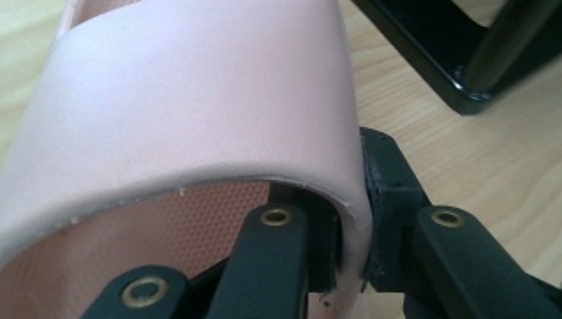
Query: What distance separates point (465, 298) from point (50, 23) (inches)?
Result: 9.4 in
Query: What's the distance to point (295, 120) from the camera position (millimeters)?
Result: 87 mm
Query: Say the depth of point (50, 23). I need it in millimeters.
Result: 216 mm
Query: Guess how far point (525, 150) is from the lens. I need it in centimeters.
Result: 17.5 cm
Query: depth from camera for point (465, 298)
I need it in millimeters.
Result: 54 mm
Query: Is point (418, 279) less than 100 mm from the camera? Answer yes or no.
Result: Yes
